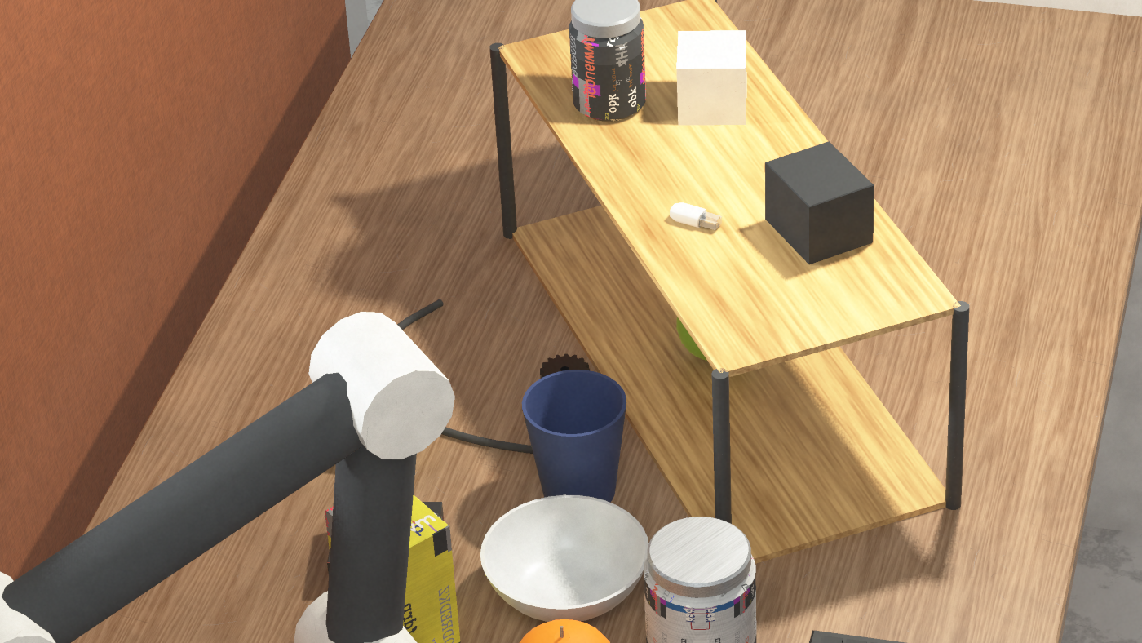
Operator: How wide is the cup located at (576, 432) from the gripper's point of view? Give it in m.
Robot: 0.08
Operator: The block located at (711, 77) — how wide is it in reality? Give it in m.
Robot: 0.06
Operator: Need depth of the cup located at (576, 432) from the camera. Give it in m.
Robot: 2.58
Operator: Q: distance between the block located at (711, 77) and the cup located at (576, 432)? Give it in m.
Robot: 0.32
